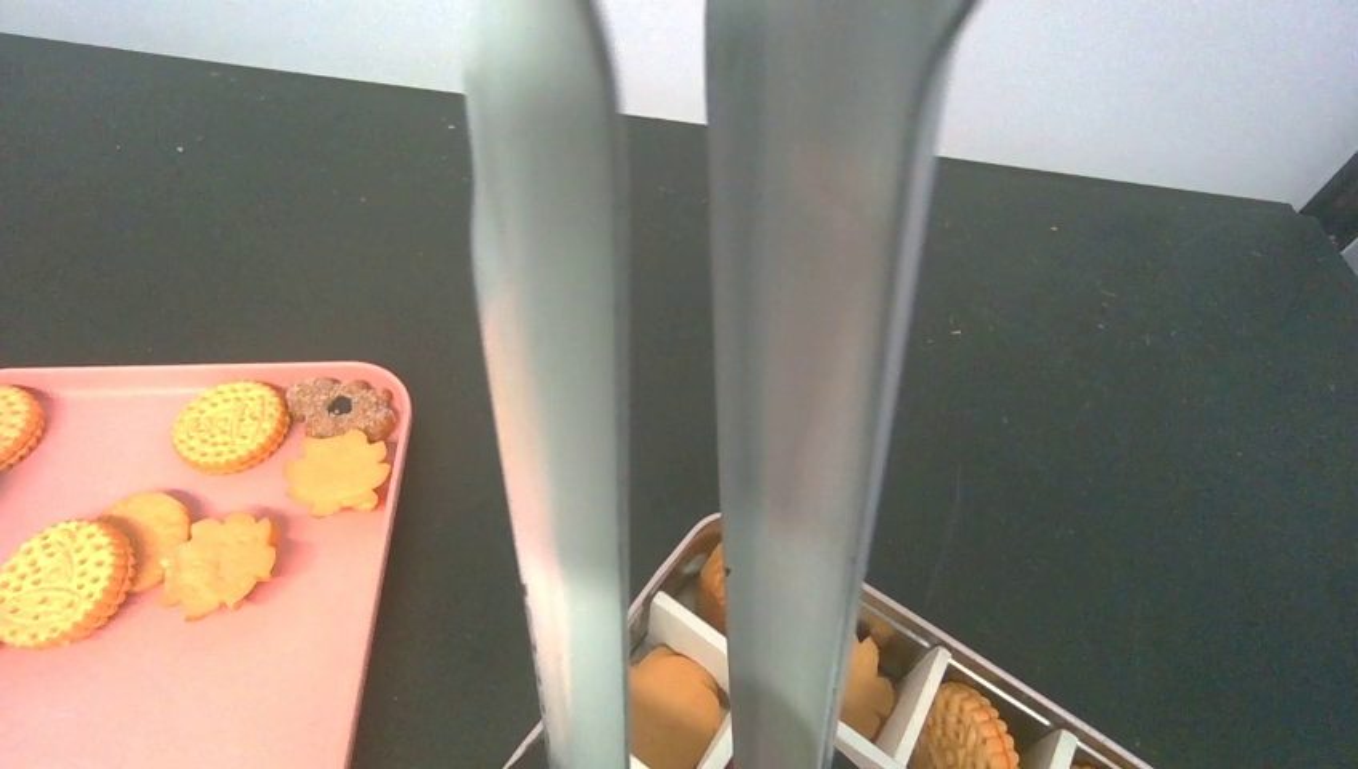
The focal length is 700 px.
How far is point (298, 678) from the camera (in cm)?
25.2
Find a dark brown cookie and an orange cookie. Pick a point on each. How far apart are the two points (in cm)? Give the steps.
Dark brown cookie: pixel (337, 407), depth ≈ 31.9 cm
Orange cookie: pixel (68, 572), depth ≈ 25.6 cm
Difference across the image ≈ 9.3 cm
Depth difference = 31.9 - 25.6 = 6.3 cm
Straight-line distance = √(difference across the image² + depth difference²) = √(9.3² + 6.3²) = 11.2 cm
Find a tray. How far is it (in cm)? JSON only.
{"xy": [228, 689], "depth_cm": 24.9}
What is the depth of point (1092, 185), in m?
0.501
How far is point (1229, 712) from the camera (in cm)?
27.1
